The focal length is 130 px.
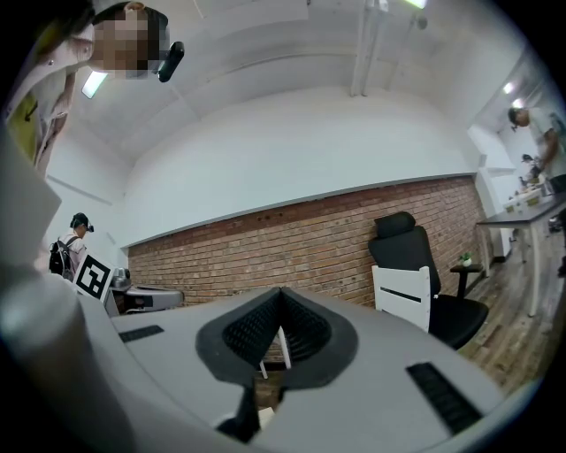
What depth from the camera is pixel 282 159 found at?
1096 millimetres

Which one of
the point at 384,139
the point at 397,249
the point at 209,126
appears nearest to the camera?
the point at 397,249

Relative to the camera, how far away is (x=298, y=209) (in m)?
1.11

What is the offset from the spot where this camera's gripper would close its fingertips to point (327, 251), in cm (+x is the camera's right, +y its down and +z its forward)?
(34.3, 16.6, 89.5)

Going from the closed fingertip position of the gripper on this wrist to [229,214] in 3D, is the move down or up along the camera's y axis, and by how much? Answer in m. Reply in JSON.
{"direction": "up", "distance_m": 0.127}

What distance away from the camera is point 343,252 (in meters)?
0.98

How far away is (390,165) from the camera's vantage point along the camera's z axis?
0.95 meters

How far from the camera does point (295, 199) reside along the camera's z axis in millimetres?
1011

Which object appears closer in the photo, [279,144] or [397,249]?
[397,249]

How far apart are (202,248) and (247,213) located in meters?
0.58

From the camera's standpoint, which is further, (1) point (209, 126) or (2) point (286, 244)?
(1) point (209, 126)

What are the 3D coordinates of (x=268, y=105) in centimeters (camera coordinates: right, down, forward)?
(-19.6, -144.4, 132.4)

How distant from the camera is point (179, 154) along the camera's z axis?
53.40 inches

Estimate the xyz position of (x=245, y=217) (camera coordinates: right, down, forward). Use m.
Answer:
(-0.347, -0.056, 1.165)

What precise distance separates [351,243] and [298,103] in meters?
1.66

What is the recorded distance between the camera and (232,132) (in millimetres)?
1282

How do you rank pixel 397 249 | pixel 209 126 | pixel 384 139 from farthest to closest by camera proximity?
1. pixel 209 126
2. pixel 384 139
3. pixel 397 249

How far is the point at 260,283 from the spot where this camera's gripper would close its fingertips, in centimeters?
101.9

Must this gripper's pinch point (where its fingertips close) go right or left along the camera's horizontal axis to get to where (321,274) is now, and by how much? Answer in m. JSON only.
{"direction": "right", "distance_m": 0.290}

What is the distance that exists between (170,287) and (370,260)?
6.463ft

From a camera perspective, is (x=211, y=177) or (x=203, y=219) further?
(x=211, y=177)

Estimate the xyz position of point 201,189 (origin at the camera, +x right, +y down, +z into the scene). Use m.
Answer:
(-0.802, -0.326, 1.153)

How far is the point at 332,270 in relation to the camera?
962 mm

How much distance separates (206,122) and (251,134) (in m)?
0.88

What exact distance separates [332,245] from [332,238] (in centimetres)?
5.7

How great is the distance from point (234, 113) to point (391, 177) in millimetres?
1901

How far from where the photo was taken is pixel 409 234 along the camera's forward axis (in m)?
0.79
